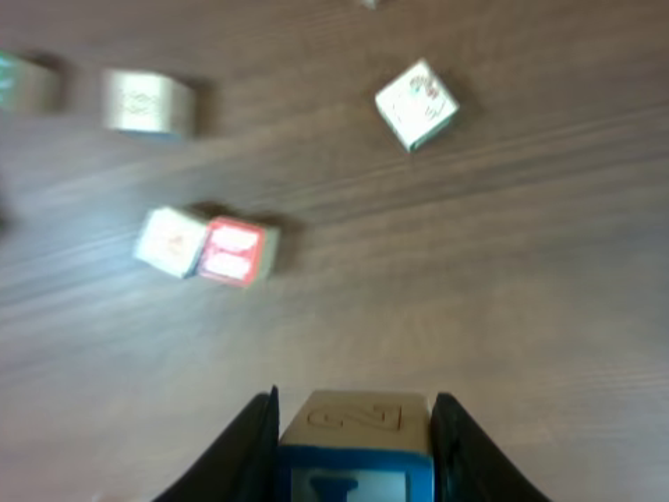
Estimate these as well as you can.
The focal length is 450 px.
> Give me the range from the camera to point (498, 286).
25.3 centimetres
> So how far away from us is point (201, 166) in this picture?
27.5 centimetres
> Estimate the true distance between point (343, 326) and point (498, 286).
9.2 centimetres
> What's farther from the viewpoint: point (17, 253) or point (632, 168)?
point (17, 253)
> Let me know the depth of point (343, 326).
26.9 centimetres
